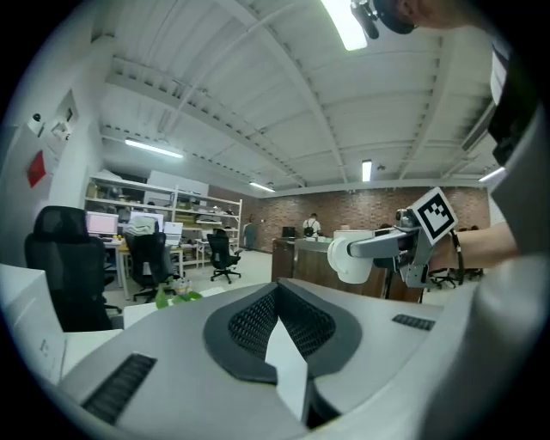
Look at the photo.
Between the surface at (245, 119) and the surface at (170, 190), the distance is two hundred twenty-one centimetres.
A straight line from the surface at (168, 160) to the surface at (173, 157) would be fifteen centimetres long.
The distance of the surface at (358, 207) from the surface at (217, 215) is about four hundred seventeen centimetres.
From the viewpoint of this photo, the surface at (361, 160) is two hundred seventy-six centimetres away.
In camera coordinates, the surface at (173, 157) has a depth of two hundred seventy-one centimetres.
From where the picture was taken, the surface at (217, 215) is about three hundred forty centimetres away.
